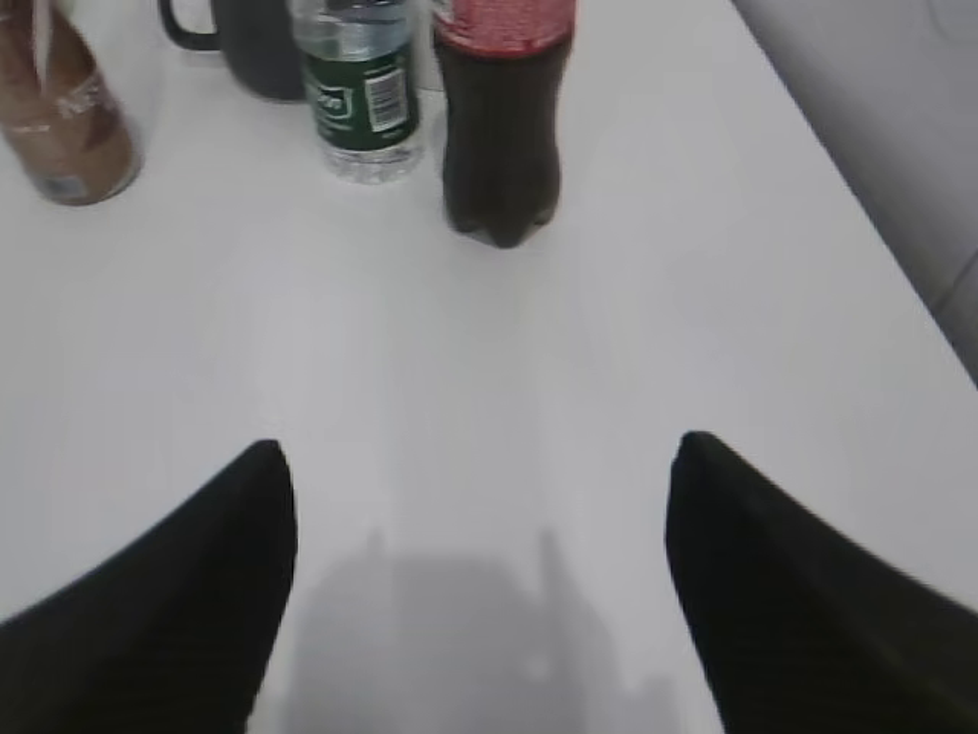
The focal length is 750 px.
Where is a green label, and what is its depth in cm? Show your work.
Pixel: (364, 100)
Edges: (312, 104), (416, 95)
Size in the image = √((416 - 312)² + (104 - 95)²) = 104 px
Physical size ≈ 5.2 cm
Distance = focal length × physical size / size in the image = 750 × 5.2 / 104 = 37.5 cm
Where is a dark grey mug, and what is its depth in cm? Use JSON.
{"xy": [252, 37], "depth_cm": 41.7}
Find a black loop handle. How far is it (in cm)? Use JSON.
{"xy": [194, 42], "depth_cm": 46.0}
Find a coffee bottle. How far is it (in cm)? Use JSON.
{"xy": [63, 123], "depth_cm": 34.7}
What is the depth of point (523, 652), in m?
0.265
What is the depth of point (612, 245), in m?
0.379
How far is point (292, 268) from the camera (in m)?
0.372
